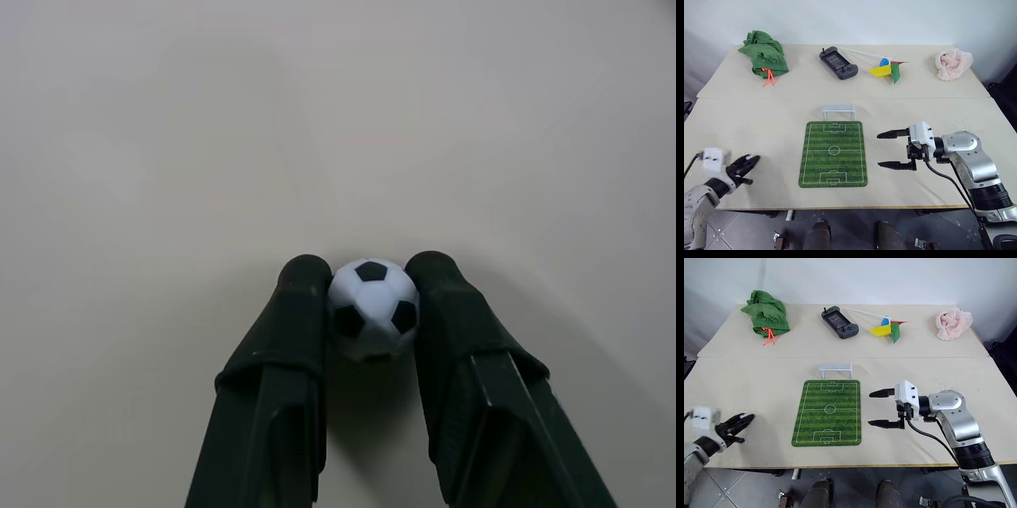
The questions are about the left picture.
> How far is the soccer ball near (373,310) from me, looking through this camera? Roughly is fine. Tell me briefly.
The soccer ball near (373,310) sits 8 cm from the camera.
